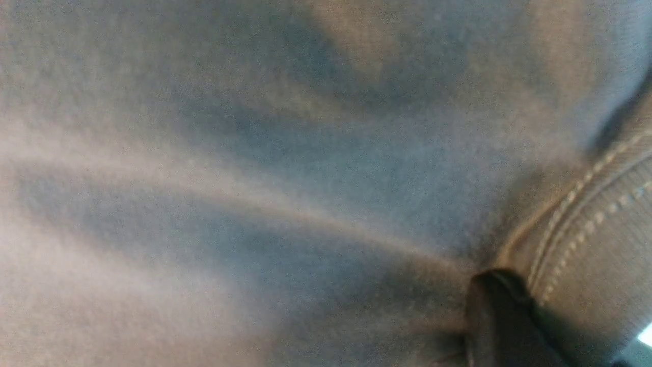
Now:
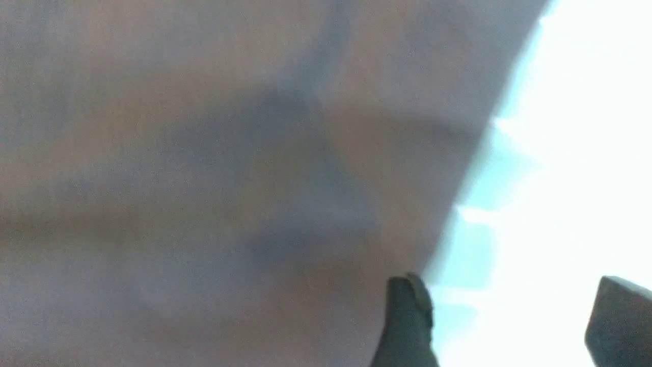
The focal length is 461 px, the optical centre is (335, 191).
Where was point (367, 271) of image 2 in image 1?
out of view
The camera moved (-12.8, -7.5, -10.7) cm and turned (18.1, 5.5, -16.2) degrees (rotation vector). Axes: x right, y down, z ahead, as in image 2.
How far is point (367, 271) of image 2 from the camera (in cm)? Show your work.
Match in image 1: out of view, so can't triangulate
Depth by eye ~ 19.1 cm
